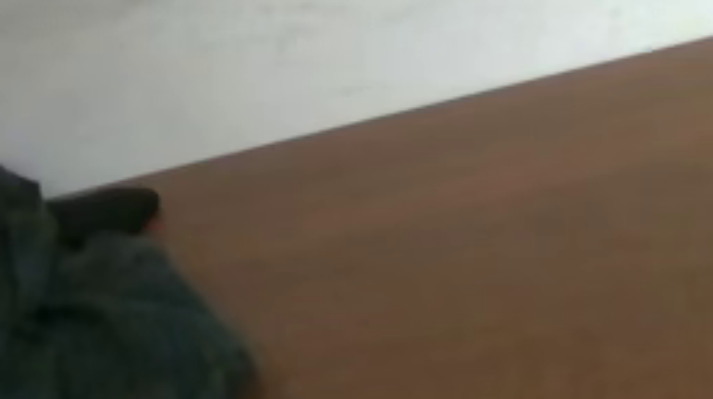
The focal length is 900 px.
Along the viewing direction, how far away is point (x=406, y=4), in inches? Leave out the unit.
23

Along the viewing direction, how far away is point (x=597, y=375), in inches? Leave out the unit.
14

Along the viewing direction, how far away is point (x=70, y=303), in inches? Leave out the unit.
18

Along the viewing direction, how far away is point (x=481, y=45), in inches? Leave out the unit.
24

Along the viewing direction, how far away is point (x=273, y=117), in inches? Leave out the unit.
25

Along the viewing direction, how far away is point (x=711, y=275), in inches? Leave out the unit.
15

